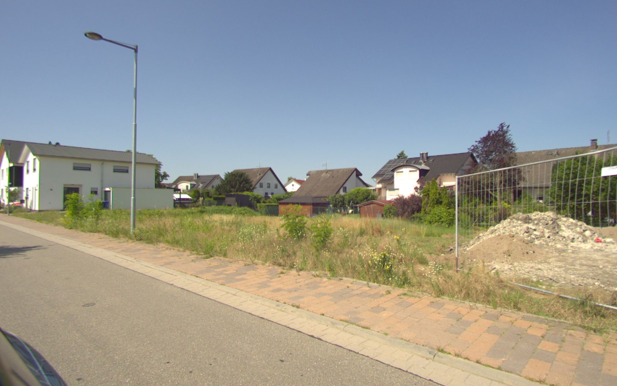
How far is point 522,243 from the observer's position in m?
9.90

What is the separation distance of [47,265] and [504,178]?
107 ft

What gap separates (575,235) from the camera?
13.0 meters

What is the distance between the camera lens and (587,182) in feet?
81.5

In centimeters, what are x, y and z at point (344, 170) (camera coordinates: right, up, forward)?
(774, 459, 7345)

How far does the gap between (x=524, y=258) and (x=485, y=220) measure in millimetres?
26235

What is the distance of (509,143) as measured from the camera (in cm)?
2991

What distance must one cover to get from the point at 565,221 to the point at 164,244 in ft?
57.3

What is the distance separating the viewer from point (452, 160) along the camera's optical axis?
186 ft

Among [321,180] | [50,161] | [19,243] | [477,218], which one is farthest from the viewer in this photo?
[321,180]

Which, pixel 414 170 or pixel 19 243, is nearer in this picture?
pixel 19 243

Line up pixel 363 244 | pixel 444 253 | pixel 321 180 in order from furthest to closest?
pixel 321 180, pixel 444 253, pixel 363 244

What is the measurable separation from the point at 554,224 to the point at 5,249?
724 inches

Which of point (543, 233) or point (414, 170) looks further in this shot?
point (414, 170)

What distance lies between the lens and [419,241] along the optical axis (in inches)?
778

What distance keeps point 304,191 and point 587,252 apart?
6521 cm

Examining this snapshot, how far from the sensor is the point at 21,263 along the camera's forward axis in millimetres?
7763

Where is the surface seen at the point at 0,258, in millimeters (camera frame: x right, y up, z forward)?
(-7572, -1553, 8540)

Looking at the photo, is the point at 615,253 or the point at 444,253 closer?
the point at 615,253

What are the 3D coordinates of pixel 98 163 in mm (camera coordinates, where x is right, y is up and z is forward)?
(-23958, 3301, 39612)

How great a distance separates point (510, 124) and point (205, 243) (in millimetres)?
30050

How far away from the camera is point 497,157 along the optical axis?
97.8 feet

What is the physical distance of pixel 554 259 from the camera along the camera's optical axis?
8.62m
